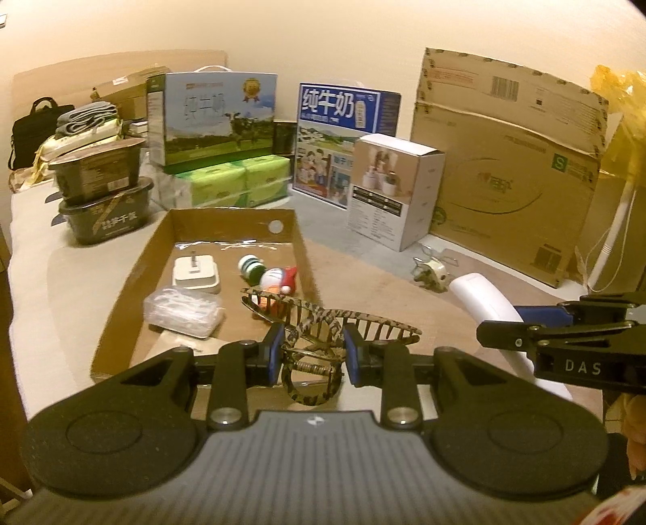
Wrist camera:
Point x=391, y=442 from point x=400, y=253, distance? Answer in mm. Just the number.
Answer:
503
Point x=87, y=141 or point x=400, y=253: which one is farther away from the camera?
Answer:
point x=87, y=141
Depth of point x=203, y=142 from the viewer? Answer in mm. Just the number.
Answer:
548
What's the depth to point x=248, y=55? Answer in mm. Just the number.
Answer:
1511
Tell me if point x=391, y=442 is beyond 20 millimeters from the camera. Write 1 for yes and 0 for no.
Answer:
1
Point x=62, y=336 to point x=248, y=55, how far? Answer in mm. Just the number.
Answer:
1809
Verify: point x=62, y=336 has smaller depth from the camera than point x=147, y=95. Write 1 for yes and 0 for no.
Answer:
1
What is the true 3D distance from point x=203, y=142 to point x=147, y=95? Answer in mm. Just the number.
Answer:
171
